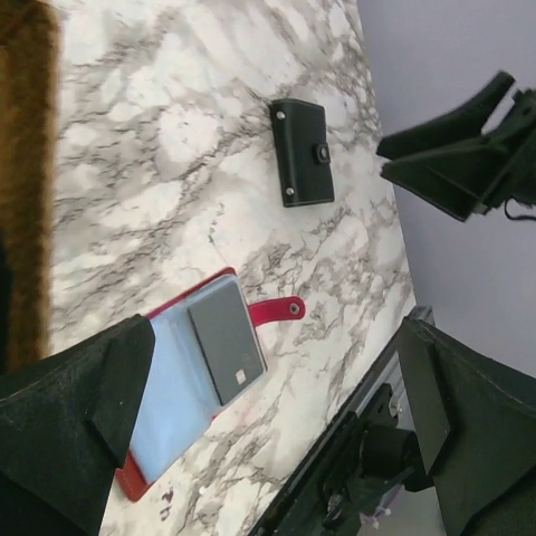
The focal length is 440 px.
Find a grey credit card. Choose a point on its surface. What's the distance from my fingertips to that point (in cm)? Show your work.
Where the fingertips would meet: pixel (274, 329), depth ≈ 14.9 cm
Grey credit card: pixel (225, 329), depth ≈ 34.9 cm
Forward = object depth - fingertip depth = 34.9 - 14.9 = 20.0 cm
Right of the fingertips ≈ -4.8 cm
Down from the fingertips ≈ 2.6 cm
Distance = √(forward² + right² + down²) = √(20.0² + (-4.8)² + 2.6²) = 20.7 cm
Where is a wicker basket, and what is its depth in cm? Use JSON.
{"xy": [3, 39], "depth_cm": 22.7}
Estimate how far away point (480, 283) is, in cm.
70.0
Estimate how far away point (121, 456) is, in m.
0.122
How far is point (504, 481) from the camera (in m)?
0.077
